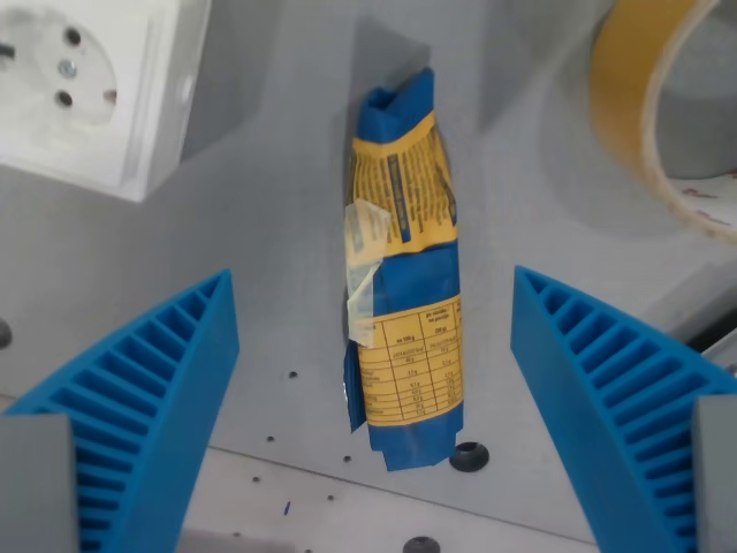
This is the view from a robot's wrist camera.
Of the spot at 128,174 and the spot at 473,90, the spot at 128,174 is higher.
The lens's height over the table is 24.6 cm.
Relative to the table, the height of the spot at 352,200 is 2.5 cm.
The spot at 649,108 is 5.0 cm above the table.
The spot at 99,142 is 4.4 cm above the table.
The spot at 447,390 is 2.4 cm above the table.
